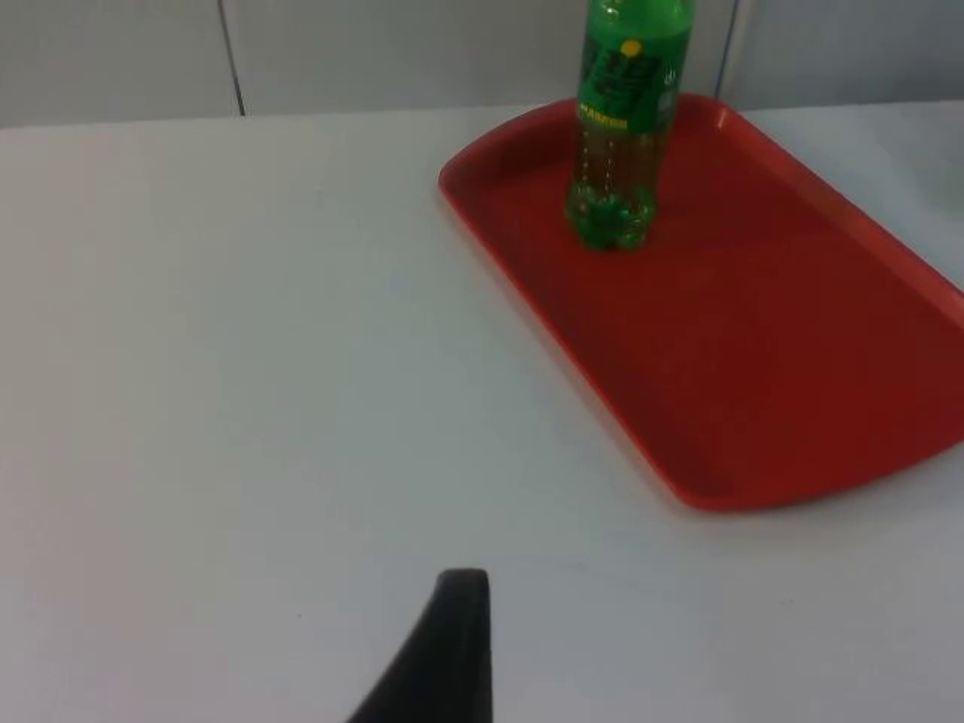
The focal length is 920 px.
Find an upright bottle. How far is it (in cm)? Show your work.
Location: (625, 122)
Edge pixels: (579, 116), (670, 128)
Size in the image = sqrt((670 - 579)^2 + (128 - 116)^2) = 92 px
True size ≈ 5.6 cm
Depth = focal length * true size / size in the image = 920 * 5.6 / 92 = 56.0 cm
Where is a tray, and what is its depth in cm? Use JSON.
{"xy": [784, 347], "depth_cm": 57.4}
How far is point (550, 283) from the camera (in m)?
0.61
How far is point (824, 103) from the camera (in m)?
0.81
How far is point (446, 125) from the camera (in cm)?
74.3
